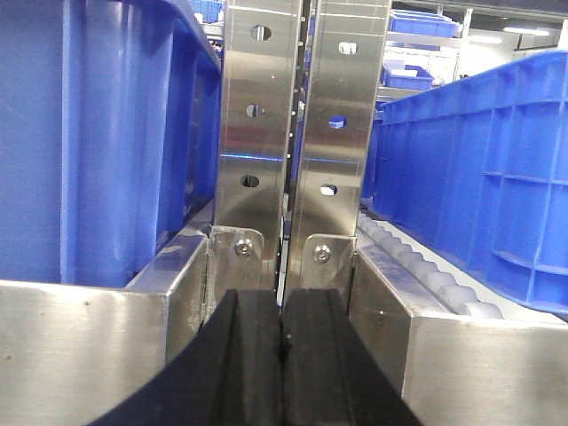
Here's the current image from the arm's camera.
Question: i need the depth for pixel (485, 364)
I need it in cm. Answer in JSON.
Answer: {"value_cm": 21.3}

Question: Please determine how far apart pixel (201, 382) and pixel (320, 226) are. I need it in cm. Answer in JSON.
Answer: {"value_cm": 25.3}

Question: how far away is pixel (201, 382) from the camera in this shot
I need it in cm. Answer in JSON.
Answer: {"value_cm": 7.2}

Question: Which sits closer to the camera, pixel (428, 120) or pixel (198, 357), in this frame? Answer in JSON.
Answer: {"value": "pixel (198, 357)"}

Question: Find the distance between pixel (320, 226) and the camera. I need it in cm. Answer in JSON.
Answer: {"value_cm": 32.1}

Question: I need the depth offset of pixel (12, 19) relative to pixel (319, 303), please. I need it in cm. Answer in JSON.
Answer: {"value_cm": 10.4}

